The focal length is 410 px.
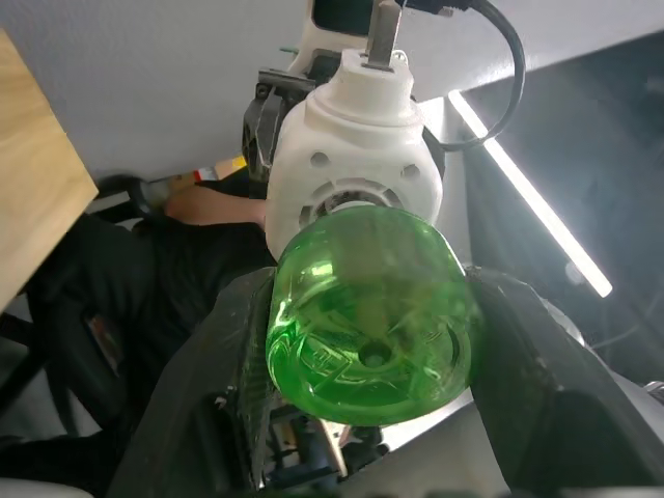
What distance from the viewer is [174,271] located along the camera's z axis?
894mm

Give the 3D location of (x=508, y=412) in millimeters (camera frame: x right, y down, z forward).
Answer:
(31, 29, 71)

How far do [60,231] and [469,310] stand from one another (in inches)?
17.21

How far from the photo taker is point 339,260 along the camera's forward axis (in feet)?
0.251

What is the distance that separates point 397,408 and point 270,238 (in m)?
0.072

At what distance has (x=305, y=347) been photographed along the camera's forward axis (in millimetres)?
78

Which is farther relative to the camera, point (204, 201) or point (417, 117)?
point (204, 201)

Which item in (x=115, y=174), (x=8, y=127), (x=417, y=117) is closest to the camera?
(x=417, y=117)

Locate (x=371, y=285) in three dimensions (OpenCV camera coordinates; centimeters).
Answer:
(0.7, 0.7, 7.2)

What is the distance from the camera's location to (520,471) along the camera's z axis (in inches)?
2.66

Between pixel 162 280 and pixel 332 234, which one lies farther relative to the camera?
pixel 162 280

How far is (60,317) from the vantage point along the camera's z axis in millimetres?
797

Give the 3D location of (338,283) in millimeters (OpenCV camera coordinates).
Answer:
(1, 6, 72)

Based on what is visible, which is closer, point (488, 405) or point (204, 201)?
point (488, 405)

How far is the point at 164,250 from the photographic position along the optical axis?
0.902 metres

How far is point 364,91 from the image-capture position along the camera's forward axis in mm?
105

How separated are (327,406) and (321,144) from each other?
0.066m

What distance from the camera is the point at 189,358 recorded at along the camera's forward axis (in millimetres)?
67

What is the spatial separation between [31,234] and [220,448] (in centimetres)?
38.2

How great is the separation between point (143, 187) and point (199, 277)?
243 millimetres

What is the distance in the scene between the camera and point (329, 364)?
0.270 ft

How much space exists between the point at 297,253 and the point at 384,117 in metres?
0.047

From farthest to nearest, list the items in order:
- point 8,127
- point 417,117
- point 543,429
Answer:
point 8,127 > point 417,117 > point 543,429
